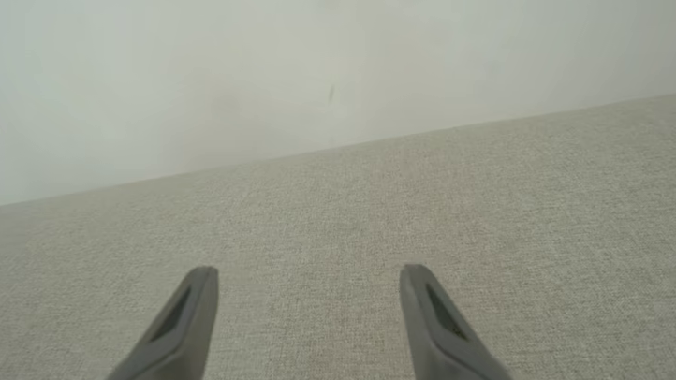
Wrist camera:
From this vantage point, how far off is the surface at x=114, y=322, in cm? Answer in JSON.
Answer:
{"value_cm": 22.2}
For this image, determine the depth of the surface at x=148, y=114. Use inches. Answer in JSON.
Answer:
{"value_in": 21.6}
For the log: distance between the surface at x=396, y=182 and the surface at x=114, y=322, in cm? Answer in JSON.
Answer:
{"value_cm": 18.1}
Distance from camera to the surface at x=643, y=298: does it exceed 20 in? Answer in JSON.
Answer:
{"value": false}
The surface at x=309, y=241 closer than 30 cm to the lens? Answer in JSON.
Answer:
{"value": true}
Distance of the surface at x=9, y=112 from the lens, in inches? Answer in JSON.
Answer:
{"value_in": 22.0}
